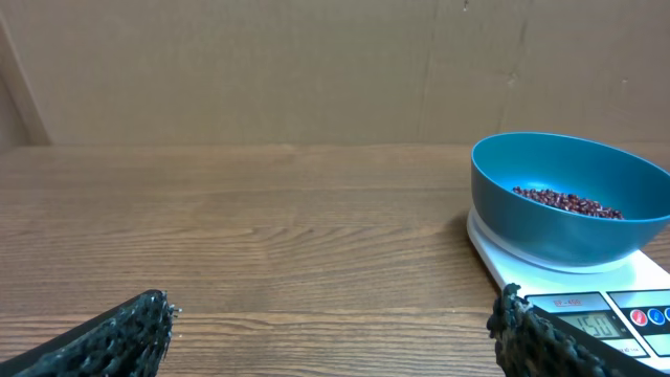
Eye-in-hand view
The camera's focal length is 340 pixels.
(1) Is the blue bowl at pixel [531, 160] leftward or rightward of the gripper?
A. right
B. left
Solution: A.
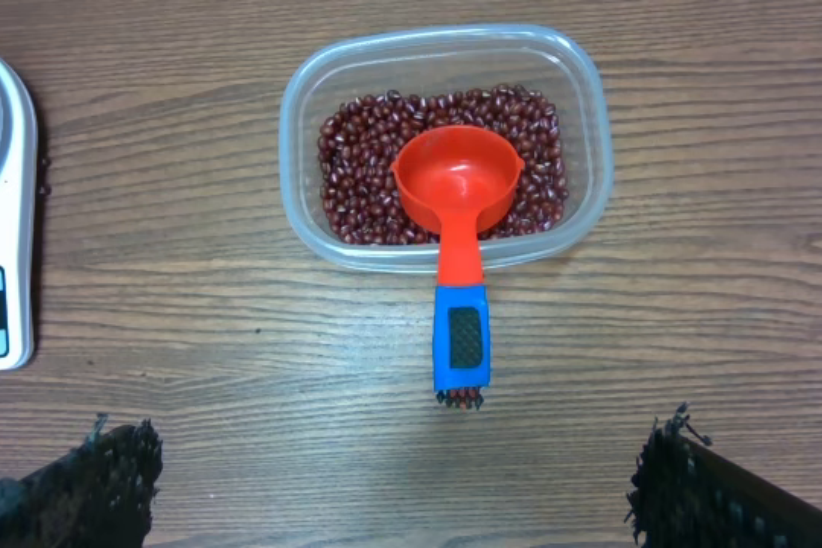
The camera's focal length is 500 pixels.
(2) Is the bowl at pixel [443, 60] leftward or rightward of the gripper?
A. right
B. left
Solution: A.
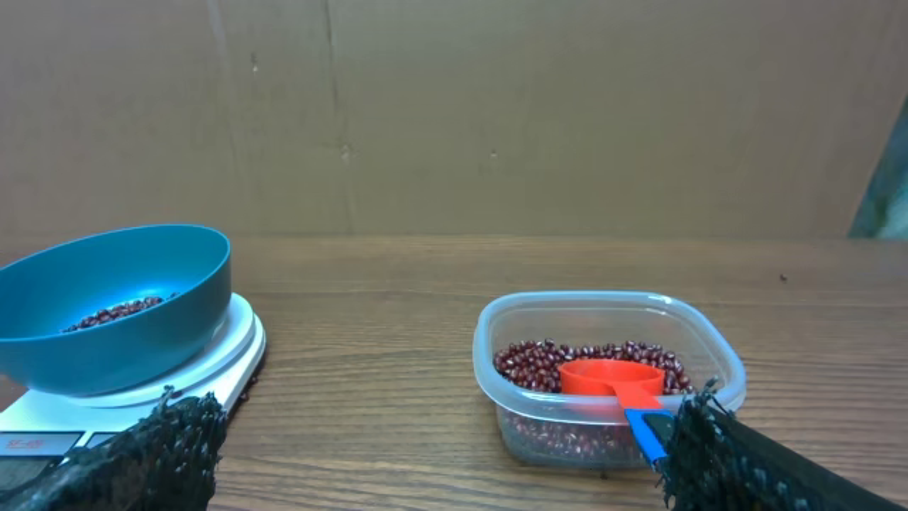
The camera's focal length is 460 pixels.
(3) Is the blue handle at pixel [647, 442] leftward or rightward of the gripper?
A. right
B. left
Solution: A.
